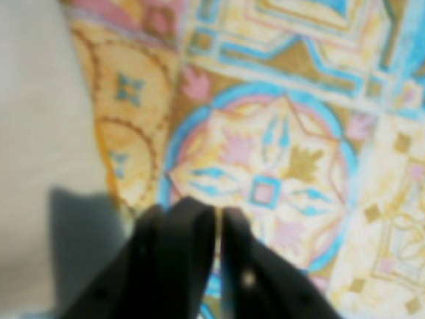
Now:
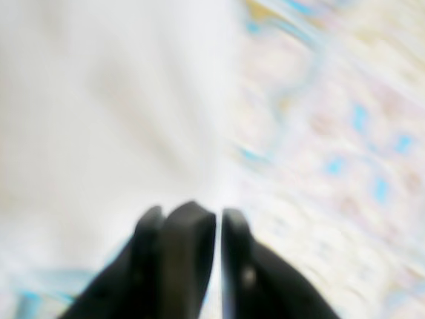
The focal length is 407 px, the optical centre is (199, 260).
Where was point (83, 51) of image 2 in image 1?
out of view
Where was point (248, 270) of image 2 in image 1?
on the gripper
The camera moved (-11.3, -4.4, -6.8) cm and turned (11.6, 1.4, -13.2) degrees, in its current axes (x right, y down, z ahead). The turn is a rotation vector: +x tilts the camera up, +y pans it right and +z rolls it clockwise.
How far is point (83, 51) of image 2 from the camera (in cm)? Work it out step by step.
Same point in image 1: out of view, so can't triangulate
Depth by eye: about 20.0 cm
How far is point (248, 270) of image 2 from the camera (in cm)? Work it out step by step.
Same point in image 1: it moves with the camera, so can't triangulate
Depth by eye: about 9.1 cm
